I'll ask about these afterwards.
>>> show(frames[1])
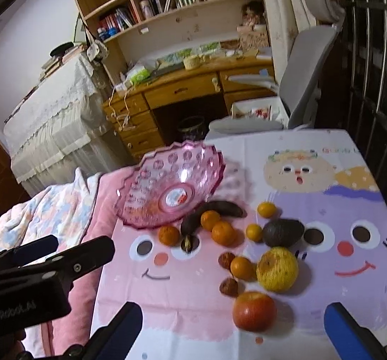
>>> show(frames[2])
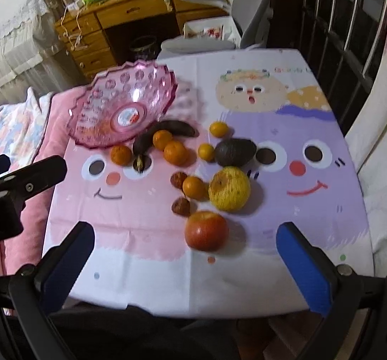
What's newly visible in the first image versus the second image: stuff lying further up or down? up
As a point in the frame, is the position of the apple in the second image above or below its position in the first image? above
